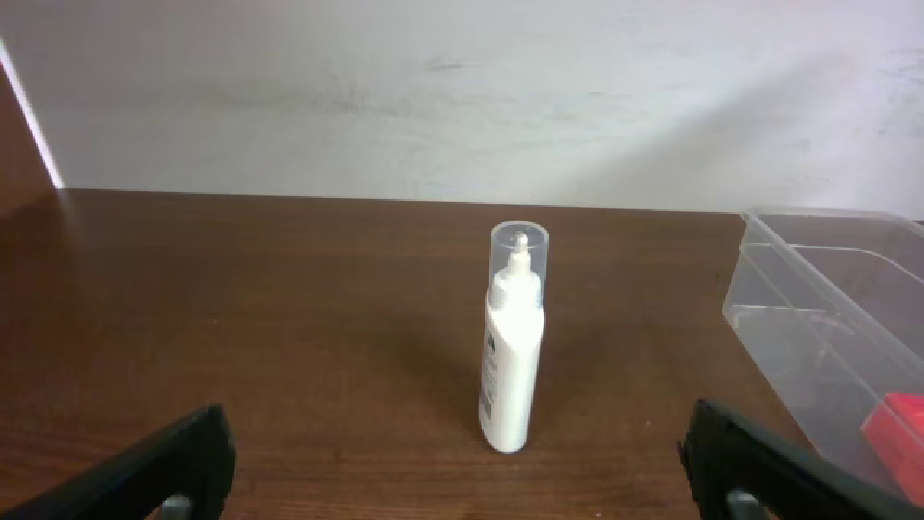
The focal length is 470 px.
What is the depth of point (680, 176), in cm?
60.1
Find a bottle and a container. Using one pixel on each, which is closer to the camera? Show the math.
Bottle: at (514, 315), depth ≈ 24.5 cm
Container: at (823, 309), depth ≈ 29.0 cm
Compare the depths: 24.5 < 29.0
Closer: bottle
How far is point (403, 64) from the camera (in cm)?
53.9
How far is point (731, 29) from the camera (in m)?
0.514
